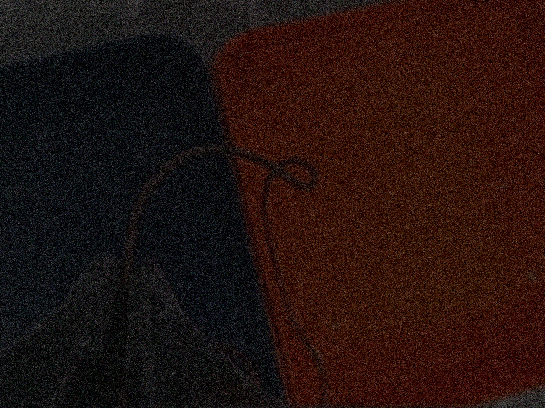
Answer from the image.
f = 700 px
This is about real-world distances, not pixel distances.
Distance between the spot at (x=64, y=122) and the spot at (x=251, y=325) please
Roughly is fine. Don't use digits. thirteen centimetres
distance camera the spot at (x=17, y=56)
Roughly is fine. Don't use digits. thirty-three centimetres
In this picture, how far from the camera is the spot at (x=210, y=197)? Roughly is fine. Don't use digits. thirty-five centimetres
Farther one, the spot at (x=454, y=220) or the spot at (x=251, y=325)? the spot at (x=454, y=220)
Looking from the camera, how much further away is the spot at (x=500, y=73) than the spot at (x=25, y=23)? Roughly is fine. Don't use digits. seven centimetres
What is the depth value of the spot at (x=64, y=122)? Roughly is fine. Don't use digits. thirty-three centimetres
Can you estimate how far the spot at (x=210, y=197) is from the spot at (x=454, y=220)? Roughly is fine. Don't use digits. thirteen centimetres
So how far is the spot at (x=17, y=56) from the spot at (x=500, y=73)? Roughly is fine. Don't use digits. twenty-five centimetres
